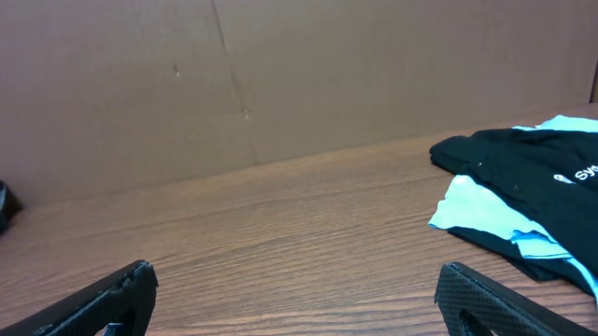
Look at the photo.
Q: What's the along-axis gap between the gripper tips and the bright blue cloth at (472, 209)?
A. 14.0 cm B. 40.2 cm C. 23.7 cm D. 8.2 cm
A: C
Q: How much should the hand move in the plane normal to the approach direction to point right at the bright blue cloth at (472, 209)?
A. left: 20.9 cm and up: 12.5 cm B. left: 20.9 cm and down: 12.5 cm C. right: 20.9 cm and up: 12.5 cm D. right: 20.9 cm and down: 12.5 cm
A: D
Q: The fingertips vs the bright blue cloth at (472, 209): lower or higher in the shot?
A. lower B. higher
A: A
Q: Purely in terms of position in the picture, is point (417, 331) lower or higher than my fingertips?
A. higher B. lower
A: B
